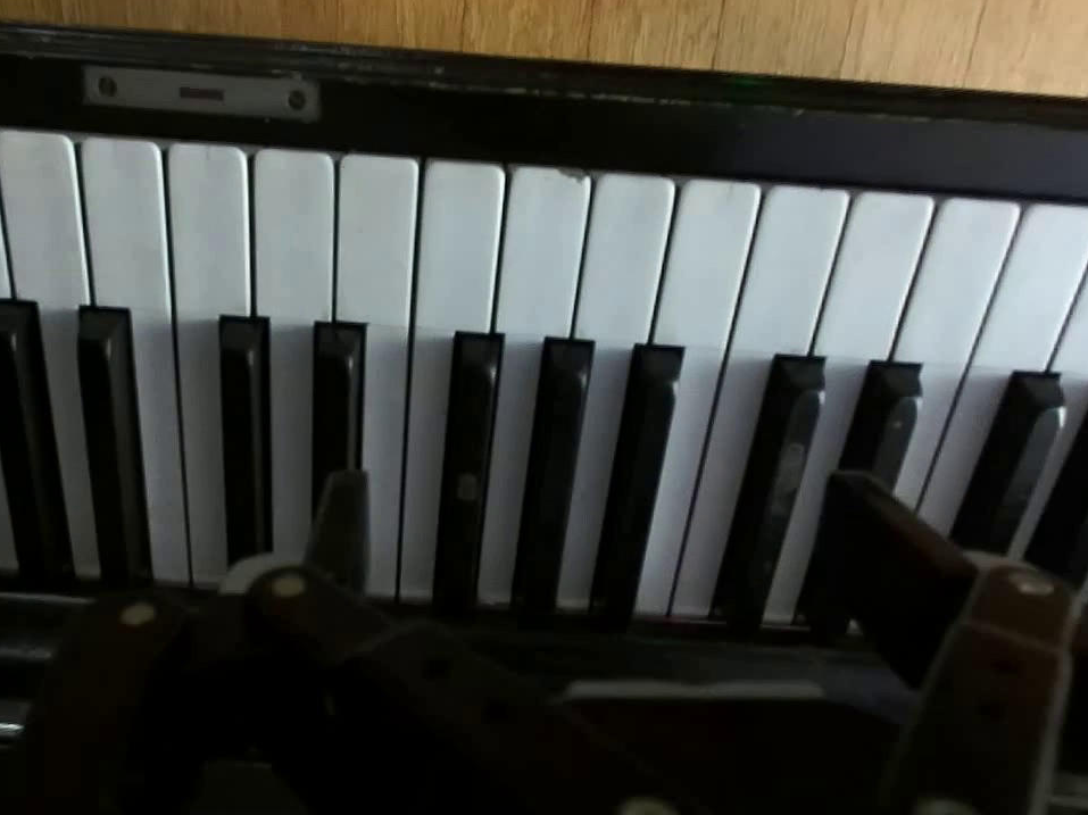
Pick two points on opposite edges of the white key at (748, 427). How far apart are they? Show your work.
Physical span ≈ 13.9 cm
Opposite edges: (702, 616), (809, 187)
Apparent span = √((809 − 702)² + (616 − 187)²) = 442 px
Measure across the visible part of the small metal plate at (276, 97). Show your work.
Physical span ≈ 6.7 cm
Opposite edges: (84, 84), (319, 100)
Apparent span = √((319 − 84)² + (100 − 84)²) = 236 px
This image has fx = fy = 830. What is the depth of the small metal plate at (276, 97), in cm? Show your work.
Depth = focal length × physical span / apparent span = 830 × 6.7 / 236 = 23.6 cm
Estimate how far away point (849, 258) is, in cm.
23.1
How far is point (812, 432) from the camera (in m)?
0.24
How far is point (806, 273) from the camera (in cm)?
23.3
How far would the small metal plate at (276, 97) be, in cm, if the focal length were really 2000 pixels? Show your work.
Depth = focal length × physical span / apparent span = 2000 × 6.7 / 236 = 56.8 cm
